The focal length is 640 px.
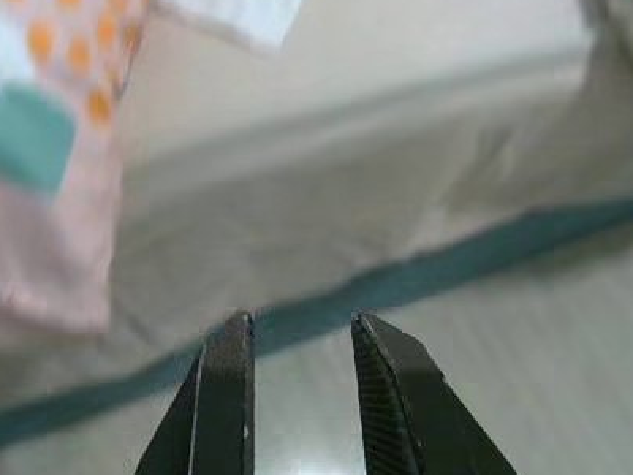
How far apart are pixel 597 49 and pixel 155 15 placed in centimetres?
35.5

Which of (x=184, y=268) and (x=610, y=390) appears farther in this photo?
(x=610, y=390)

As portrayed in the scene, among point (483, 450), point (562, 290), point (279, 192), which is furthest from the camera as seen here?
point (562, 290)

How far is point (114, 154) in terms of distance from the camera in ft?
1.141

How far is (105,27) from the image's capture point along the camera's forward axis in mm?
354

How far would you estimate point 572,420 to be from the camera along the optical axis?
2.754 feet

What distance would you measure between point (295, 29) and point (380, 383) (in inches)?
16.76

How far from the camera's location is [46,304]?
317 millimetres

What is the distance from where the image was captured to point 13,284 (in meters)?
0.315

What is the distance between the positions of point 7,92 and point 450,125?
336 mm

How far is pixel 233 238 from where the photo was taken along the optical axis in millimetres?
509

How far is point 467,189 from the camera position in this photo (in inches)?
24.67

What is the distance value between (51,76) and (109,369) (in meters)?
0.324

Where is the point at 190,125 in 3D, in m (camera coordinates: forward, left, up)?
(0.426, 0.084, 0.074)

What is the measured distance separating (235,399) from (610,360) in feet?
2.973

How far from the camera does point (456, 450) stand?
0.078 meters

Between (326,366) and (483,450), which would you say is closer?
(483,450)

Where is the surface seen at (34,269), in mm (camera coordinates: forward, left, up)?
(314, 144, -17)

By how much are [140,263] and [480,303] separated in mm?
554

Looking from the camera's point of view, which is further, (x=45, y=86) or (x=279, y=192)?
(x=279, y=192)

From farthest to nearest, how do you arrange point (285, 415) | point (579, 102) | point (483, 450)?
point (285, 415) > point (579, 102) > point (483, 450)

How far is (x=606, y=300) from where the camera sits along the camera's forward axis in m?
0.926

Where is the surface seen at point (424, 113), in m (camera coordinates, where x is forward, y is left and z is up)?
(0.499, -0.081, 0.094)
